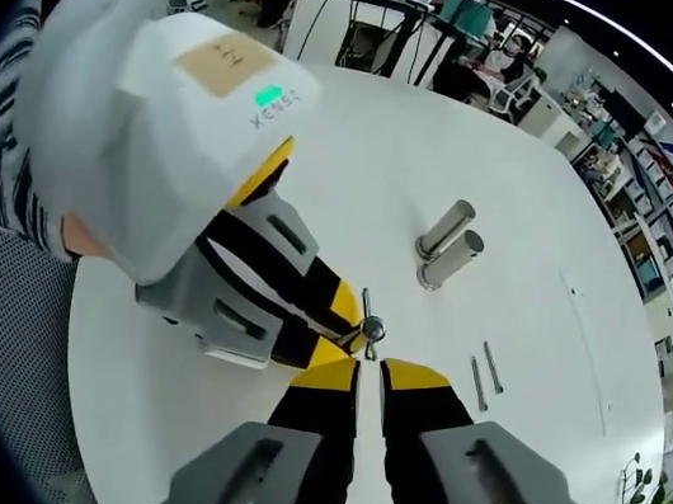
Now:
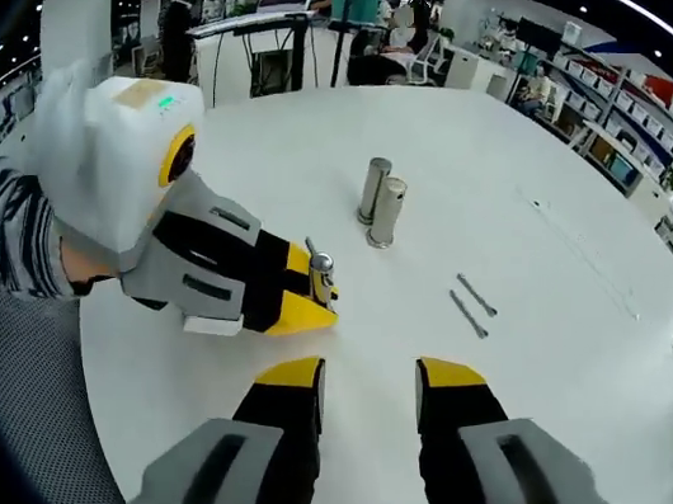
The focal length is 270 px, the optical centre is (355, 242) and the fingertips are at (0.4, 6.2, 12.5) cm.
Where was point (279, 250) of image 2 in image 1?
[329, 286]
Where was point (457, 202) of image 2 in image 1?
[509, 265]
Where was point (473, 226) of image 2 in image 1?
[514, 296]
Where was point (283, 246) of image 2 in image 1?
[334, 282]
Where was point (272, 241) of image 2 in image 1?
[324, 274]
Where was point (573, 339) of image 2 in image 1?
[548, 435]
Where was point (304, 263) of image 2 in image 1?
[350, 309]
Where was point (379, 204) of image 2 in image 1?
[447, 247]
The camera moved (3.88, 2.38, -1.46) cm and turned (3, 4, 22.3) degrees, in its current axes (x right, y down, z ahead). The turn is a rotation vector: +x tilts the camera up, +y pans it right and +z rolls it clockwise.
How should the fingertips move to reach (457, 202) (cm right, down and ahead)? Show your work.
In image 1: (509, 265)
Lens distortion: too large to triangulate
Estimated depth ≈ 30.9 cm
Right of the camera ≈ 12.4 cm
Down from the camera ≈ -4.8 cm
Offset = (right, down, depth) − fingertips = (12.4, -4.8, 30.9) − (0.4, 6.2, 12.5) = (12.0, -11.0, 18.4) cm
Between the fingers? no
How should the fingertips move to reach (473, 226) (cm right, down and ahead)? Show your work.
In image 1: (514, 296)
Lens distortion: too large to triangulate
Estimated depth ≈ 28.3 cm
Right of the camera ≈ 13.2 cm
Down from the camera ≈ -1.8 cm
Offset = (right, down, depth) − fingertips = (13.2, -1.8, 28.3) − (0.4, 6.2, 12.5) = (12.8, -8.0, 15.8) cm
Between the fingers? no
